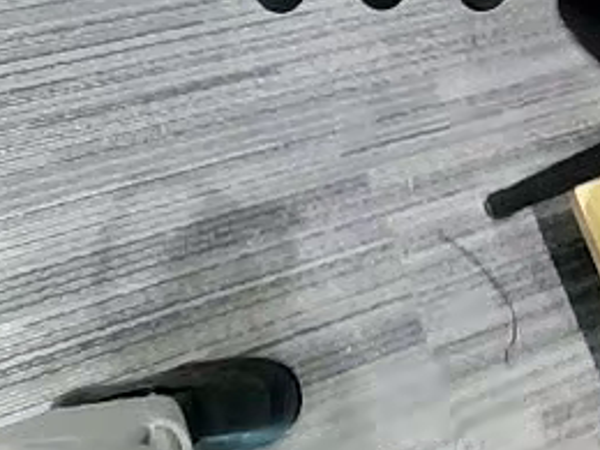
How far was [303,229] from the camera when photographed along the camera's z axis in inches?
23.11

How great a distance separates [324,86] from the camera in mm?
608

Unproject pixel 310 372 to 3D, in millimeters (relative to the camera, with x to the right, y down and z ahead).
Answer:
(8, 112, 572)

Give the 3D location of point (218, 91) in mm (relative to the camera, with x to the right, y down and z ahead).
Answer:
(-68, -112, 591)

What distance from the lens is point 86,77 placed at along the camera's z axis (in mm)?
575

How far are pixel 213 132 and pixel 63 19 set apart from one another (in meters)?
0.152

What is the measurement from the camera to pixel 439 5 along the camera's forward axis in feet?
2.098

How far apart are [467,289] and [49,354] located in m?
0.328

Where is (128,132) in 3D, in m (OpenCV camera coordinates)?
(-0.137, -0.074, 0.574)

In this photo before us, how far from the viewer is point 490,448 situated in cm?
58.8

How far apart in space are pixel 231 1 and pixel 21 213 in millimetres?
243

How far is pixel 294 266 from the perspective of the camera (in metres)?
0.582

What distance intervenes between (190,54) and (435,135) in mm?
220

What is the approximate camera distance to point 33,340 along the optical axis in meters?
0.543

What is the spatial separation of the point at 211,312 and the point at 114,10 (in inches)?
10.21

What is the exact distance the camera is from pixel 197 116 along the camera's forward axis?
0.585m

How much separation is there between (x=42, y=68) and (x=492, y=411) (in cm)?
45.1

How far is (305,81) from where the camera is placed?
606mm
